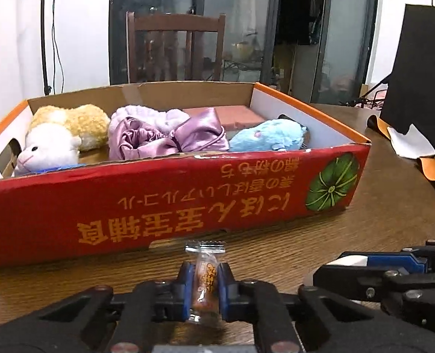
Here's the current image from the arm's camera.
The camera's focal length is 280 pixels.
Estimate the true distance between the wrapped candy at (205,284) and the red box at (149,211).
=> 60 mm.
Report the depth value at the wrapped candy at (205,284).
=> 138 mm.
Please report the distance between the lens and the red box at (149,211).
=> 168 mm.
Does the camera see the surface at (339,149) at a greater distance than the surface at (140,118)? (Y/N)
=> N.
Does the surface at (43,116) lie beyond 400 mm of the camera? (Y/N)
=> N.
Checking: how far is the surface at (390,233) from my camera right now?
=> 223 mm.
